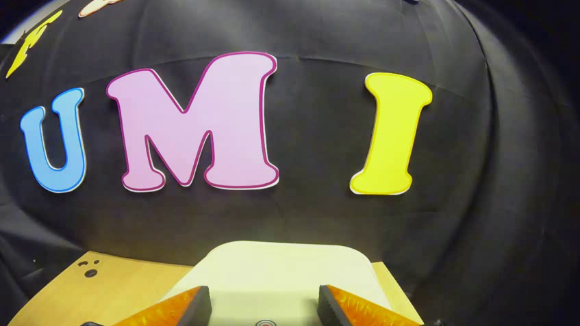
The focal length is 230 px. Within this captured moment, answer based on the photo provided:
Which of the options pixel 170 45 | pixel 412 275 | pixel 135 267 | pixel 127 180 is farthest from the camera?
pixel 412 275

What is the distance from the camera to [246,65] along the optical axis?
1.120 feet

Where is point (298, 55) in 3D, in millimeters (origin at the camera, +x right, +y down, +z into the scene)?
(20, -221, 348)

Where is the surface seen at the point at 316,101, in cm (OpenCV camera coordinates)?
(4.9, -12.6, 37.9)

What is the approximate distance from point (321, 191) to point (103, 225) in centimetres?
59.3

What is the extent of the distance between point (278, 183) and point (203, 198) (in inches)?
6.25

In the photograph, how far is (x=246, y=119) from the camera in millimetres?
372

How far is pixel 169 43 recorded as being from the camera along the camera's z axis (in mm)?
311

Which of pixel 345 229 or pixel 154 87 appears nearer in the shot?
pixel 154 87

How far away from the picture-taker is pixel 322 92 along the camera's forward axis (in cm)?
37.4

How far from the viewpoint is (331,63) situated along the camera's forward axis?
0.357 meters

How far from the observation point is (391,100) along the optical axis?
38.5 centimetres

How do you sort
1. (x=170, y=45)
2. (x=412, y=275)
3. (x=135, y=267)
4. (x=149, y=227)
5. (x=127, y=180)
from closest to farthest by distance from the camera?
(x=170, y=45) → (x=127, y=180) → (x=149, y=227) → (x=135, y=267) → (x=412, y=275)

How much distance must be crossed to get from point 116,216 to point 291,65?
22.18 inches

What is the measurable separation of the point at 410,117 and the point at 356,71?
6.06 inches

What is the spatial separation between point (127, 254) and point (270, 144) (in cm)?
58.5

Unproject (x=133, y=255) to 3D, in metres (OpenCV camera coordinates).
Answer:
(-0.478, 0.303, 0.484)

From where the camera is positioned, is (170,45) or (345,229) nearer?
(170,45)

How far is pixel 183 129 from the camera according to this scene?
36.2 centimetres

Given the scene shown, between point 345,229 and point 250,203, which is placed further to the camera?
point 345,229

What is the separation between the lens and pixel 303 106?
0.379m

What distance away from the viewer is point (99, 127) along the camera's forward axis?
33.0 centimetres

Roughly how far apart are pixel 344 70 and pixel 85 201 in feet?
2.284
